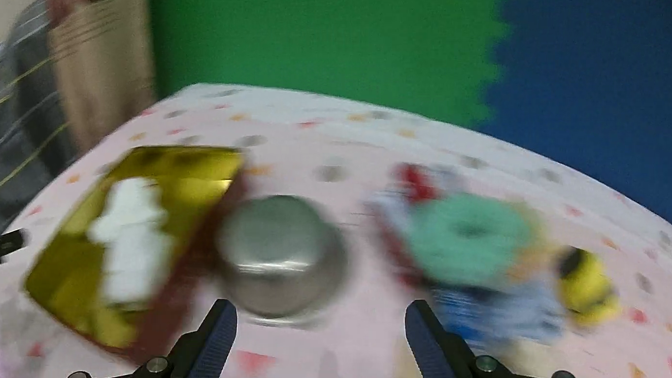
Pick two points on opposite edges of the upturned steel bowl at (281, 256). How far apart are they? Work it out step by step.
Real size ≈ 10.8 cm
Edges: (269, 195), (294, 317)
Size in pixels = sqrt((294 - 269)^2 + (317 - 195)^2) = 125 px
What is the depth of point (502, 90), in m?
0.382
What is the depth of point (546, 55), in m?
0.301
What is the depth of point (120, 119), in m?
0.552
